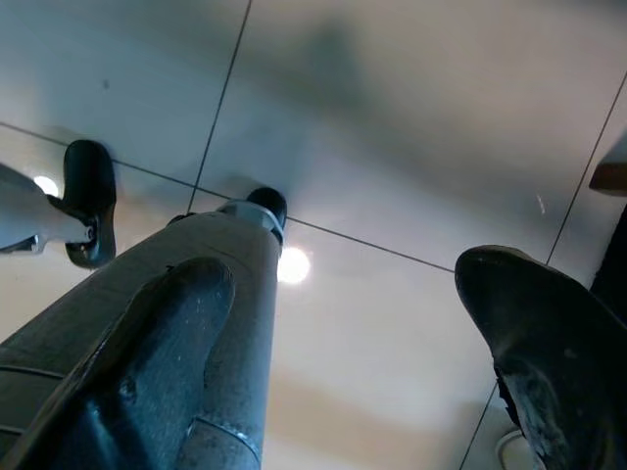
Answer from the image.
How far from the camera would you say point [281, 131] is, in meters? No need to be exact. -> 0.58 meters
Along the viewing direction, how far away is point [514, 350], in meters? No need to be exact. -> 0.08 meters
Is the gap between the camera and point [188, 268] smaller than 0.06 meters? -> No
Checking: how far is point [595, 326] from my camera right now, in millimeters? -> 63 millimeters
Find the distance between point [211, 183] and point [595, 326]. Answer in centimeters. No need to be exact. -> 57 centimeters
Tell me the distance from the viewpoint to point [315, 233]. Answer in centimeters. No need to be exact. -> 61 centimeters
